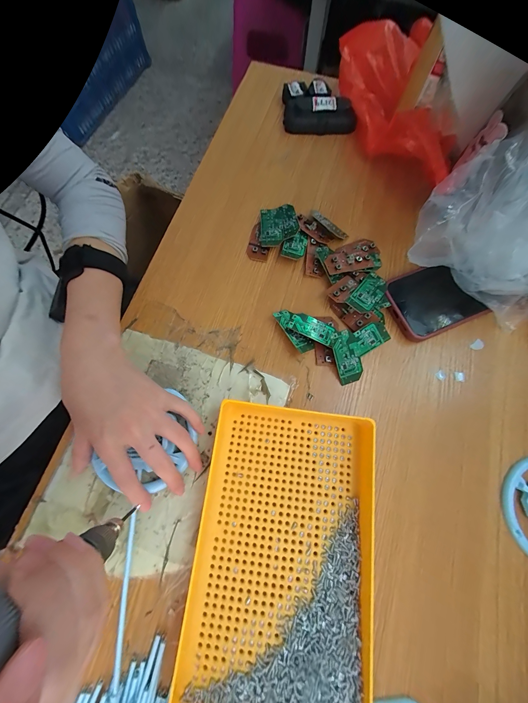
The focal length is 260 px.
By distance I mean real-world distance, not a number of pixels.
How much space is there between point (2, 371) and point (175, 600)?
0.867 feet

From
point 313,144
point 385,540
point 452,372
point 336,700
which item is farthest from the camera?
point 313,144

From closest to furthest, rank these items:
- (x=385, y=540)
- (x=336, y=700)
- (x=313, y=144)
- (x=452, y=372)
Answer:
1. (x=336, y=700)
2. (x=385, y=540)
3. (x=452, y=372)
4. (x=313, y=144)

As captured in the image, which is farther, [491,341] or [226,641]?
[491,341]

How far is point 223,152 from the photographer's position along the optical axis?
39.9cm

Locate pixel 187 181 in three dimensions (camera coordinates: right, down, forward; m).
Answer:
(-0.405, -0.896, 1.363)

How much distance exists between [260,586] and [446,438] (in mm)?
239

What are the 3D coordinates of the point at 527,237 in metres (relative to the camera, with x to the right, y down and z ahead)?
(0.262, -0.113, 0.257)

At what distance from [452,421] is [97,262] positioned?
415 millimetres

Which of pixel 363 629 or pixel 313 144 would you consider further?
pixel 313 144

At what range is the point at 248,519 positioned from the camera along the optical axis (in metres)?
0.243

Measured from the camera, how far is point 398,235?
1.180ft

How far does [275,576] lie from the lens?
0.755 ft

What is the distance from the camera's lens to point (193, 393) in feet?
0.941

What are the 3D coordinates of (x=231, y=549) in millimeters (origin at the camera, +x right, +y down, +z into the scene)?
(-30, 181, 236)

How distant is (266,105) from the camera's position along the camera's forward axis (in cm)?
41.8

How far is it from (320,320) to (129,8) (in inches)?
85.55

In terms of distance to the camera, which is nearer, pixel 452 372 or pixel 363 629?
pixel 363 629

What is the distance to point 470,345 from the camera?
0.311 metres

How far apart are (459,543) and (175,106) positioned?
2.115 metres

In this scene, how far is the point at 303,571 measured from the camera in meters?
0.232

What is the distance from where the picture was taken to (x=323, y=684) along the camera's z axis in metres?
0.200

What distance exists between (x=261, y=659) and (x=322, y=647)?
52 millimetres
